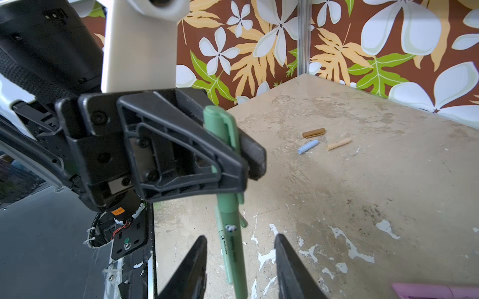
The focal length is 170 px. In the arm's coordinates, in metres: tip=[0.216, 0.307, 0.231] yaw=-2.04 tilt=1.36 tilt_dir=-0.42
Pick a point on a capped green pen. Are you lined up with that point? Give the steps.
Capped green pen: at (233, 233)
Spot straight below the gripper: (245, 261)
Error right in the image: about -0.005 m
Error up in the image: about 0.009 m
Image right, in the arm's axes = (cos(yaw), sin(yaw)) = (cos(-2.04), sin(-2.04)) = (-0.452, -0.892)
Image up, in the arm's axes = (-sin(yaw), cos(yaw)) = (0.892, -0.452)
Move = error right * image right + error up * image up = -0.005 * (-0.452, -0.892) + 0.009 * (0.892, -0.452) = (0.010, 0.000) m
New position = tip + move = (0.216, 0.307) + (0.010, 0.000) = (0.226, 0.307) m
Length of the move = sqrt(0.010^2 + 0.000^2) = 0.010 m
Lined up (within 0.02 m)? 0.010 < 0.02, so yes
